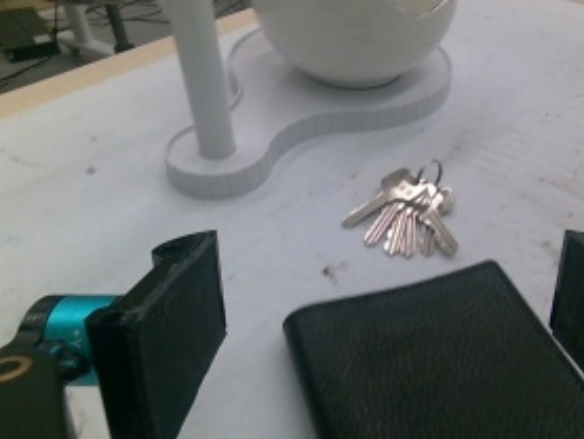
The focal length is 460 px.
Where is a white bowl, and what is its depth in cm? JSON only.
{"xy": [355, 41], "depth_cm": 26.9}
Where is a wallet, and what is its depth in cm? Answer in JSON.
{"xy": [460, 416], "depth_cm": 14.8}
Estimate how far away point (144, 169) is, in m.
0.262
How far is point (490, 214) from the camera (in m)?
0.250
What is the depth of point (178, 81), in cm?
34.2
